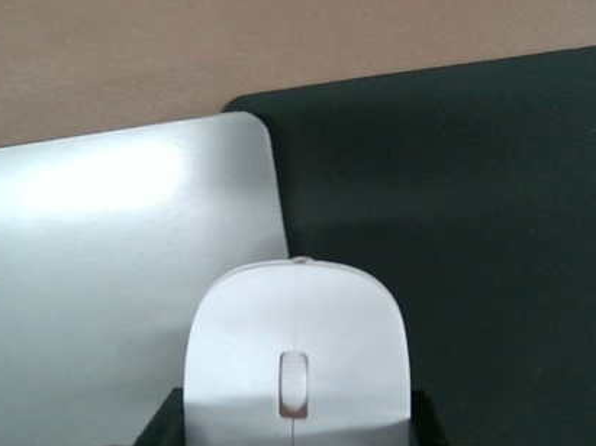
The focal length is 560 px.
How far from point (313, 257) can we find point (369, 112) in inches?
2.35

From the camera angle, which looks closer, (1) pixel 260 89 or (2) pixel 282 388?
(2) pixel 282 388

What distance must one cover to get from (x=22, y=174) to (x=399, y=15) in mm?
148

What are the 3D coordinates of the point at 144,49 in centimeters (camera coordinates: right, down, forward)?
(-5.6, -6.3, 20.8)

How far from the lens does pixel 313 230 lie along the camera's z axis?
21.9 centimetres

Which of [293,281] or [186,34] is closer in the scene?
[293,281]

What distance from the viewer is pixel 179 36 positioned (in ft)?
0.679

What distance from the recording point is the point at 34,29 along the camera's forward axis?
0.205 meters

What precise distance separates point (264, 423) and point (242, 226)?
0.087m

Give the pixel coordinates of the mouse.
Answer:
(295, 429)

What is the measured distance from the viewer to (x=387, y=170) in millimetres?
216

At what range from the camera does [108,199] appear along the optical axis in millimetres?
204

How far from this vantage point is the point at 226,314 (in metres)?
0.138

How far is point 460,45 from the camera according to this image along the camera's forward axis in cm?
21.0

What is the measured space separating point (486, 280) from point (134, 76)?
0.157 metres

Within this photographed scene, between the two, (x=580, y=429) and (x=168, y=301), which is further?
(x=580, y=429)

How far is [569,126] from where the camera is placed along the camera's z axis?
216mm

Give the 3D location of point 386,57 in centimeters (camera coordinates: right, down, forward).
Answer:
(3.4, -6.3, 21.0)
